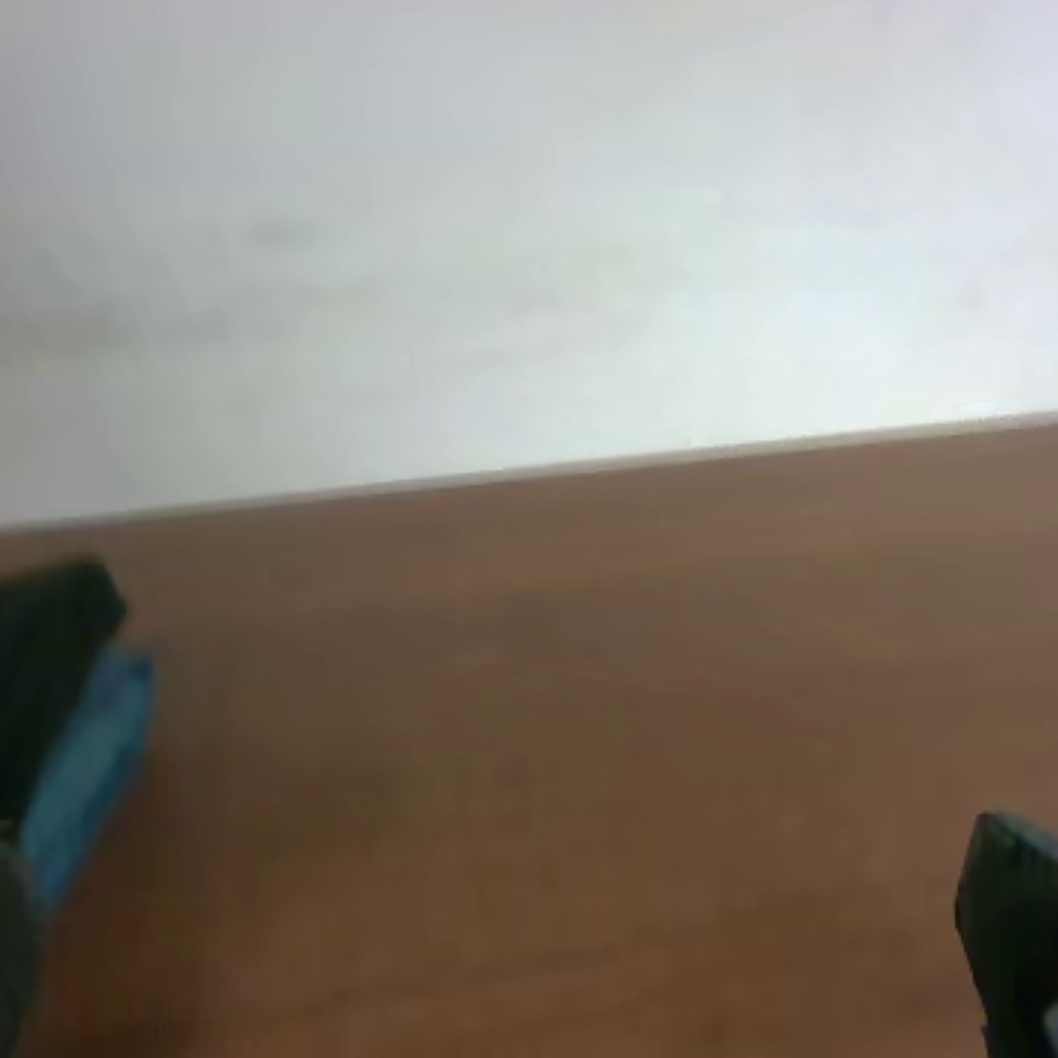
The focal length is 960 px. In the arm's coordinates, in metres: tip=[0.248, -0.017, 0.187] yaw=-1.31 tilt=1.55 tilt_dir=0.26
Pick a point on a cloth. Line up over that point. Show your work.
Cloth: at (86, 774)
Going straight down, the gripper lands: below the picture
Error right in the picture ≈ -0.169 m
Error up in the picture ≈ 0.214 m
Picture right, in the arm's axes = (cos(yaw), sin(yaw)) = (cos(-1.31), sin(-1.31)) = (0.258, -0.966)
Picture up, in the arm's axes = (-sin(yaw), cos(yaw)) = (0.966, 0.258)
Move = error right × picture right + error up × picture up = -0.169 × (0.258, -0.966) + 0.214 × (0.966, 0.258) = (0.163, 0.218) m
Goal = tip + move = (0.248, -0.017) + (0.163, 0.218) = (0.411, 0.201) m
Length of the move = √(0.163² + 0.218²) = 0.272 m
Lined up before the move (within 0.02 m)? 0.272 ≥ 0.02, so no
